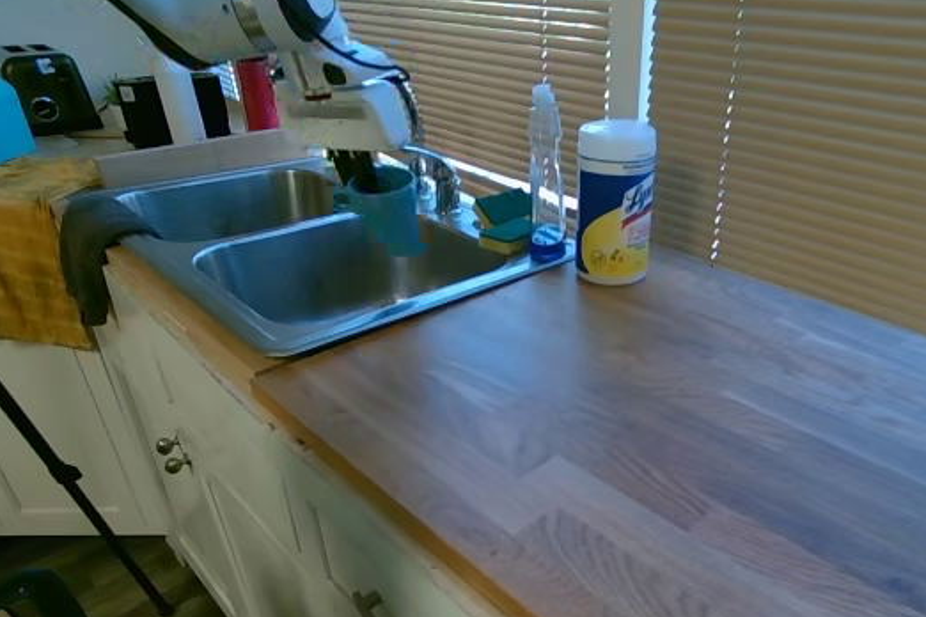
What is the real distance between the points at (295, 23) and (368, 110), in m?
0.130
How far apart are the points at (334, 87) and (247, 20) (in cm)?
13.1
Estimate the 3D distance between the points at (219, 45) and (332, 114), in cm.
15.9
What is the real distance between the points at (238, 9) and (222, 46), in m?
0.047
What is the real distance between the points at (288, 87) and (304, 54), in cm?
9.4
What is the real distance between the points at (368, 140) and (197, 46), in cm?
19.6
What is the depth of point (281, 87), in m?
0.870
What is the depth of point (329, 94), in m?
0.821
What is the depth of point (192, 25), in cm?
68.5
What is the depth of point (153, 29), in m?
0.676
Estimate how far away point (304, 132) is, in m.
0.894
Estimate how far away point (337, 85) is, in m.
0.790
